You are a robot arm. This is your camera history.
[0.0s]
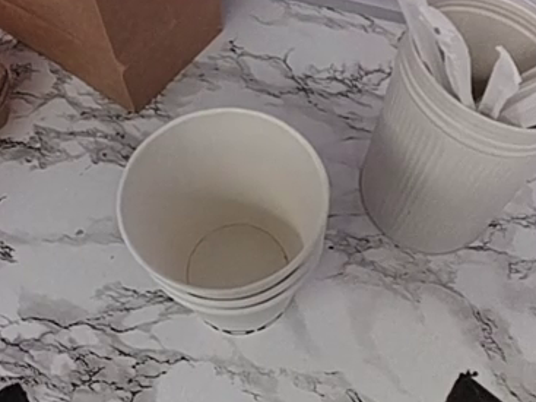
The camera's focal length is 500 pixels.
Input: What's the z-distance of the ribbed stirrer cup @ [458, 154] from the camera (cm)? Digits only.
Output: 24
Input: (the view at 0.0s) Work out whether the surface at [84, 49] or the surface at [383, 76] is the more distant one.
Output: surface at [383, 76]
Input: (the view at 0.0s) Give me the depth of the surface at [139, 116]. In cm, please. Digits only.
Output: 40
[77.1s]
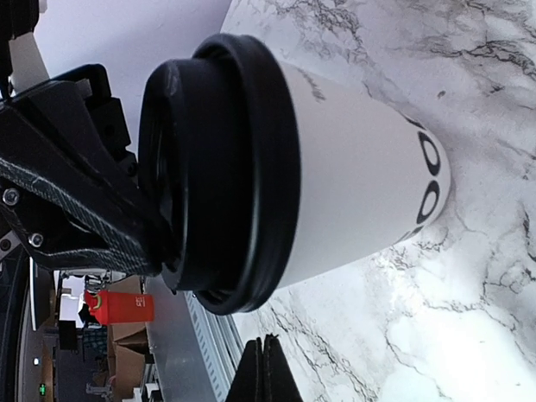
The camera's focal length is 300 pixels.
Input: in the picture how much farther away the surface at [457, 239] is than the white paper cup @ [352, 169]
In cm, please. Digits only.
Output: 5
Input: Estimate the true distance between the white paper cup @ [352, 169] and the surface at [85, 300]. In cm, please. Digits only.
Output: 76
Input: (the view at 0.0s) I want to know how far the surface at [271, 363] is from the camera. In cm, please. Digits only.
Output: 31
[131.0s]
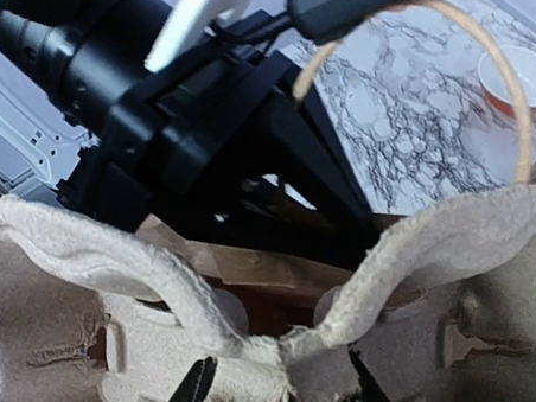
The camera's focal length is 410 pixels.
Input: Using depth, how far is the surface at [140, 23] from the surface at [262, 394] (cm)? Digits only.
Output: 12
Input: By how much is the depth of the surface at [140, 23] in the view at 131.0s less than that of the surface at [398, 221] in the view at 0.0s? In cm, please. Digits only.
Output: 20
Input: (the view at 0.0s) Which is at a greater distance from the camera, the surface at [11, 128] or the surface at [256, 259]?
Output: surface at [11, 128]
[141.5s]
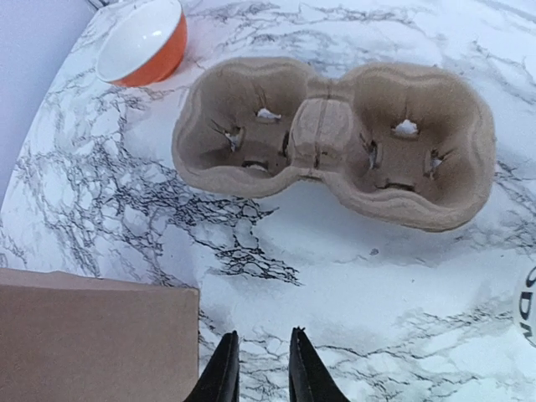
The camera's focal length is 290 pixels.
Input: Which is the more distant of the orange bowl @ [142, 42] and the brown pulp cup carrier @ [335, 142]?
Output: orange bowl
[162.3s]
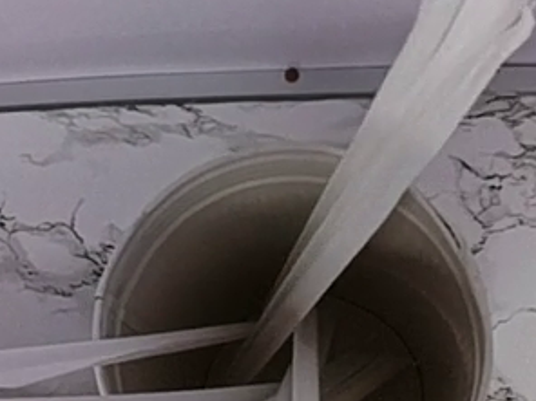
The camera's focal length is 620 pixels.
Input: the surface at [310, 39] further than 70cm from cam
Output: no
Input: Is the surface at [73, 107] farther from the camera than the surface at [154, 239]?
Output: yes
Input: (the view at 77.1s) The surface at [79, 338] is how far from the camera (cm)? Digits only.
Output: 263
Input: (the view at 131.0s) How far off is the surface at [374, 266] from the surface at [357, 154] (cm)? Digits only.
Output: 49
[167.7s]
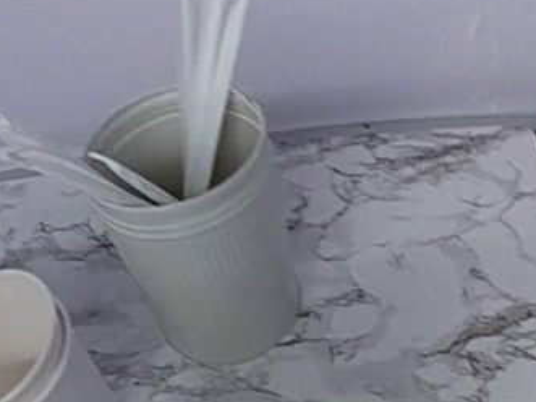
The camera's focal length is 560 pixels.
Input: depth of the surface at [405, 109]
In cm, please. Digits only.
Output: 53
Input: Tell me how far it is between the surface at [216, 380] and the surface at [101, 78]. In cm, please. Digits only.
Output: 31
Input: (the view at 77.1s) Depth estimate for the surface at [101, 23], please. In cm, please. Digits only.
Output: 41
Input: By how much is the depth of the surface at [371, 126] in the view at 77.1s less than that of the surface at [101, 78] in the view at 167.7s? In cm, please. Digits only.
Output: 43
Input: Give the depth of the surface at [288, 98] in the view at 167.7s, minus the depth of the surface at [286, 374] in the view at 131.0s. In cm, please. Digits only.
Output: 46
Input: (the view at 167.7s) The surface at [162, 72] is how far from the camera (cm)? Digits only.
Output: 51
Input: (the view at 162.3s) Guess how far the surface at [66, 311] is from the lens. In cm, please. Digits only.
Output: 33
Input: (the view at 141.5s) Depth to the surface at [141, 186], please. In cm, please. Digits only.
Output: 27
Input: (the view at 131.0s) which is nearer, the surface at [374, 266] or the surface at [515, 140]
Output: surface at [374, 266]
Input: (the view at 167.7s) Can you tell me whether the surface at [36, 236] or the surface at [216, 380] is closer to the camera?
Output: surface at [216, 380]
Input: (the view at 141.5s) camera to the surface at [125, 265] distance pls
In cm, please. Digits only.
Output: 25
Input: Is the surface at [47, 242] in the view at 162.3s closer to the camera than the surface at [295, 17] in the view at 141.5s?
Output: no
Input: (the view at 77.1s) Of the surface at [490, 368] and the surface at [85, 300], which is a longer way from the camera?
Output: surface at [85, 300]
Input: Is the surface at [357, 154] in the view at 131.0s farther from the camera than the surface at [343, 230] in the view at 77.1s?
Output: yes
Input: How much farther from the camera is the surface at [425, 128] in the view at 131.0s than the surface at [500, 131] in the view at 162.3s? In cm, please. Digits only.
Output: 18
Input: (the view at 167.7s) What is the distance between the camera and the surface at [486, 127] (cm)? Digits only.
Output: 49
